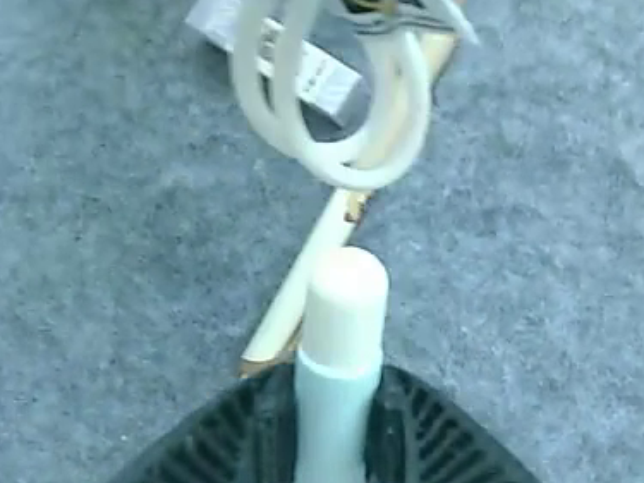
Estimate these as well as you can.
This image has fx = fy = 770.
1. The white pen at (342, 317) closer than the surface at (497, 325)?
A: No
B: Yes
B
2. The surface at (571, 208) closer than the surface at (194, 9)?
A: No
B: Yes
B
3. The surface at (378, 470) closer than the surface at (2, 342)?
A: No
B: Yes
B
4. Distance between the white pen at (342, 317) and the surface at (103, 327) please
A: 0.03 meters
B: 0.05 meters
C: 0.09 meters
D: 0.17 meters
D
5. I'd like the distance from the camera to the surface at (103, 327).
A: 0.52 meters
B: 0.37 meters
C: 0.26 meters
C
